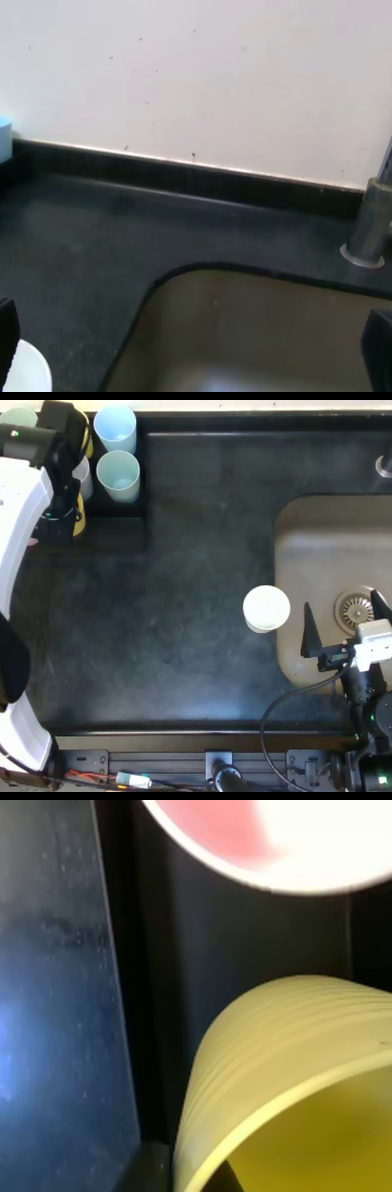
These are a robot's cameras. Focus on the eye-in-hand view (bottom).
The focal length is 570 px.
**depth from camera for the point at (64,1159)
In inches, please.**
Looks like 8.1 in.

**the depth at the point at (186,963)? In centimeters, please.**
The point at (186,963) sits about 19.5 cm away.

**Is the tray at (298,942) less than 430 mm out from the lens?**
yep

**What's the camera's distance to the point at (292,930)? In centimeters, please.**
Estimated at 19.6 cm.

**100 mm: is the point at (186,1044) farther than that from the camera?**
yep

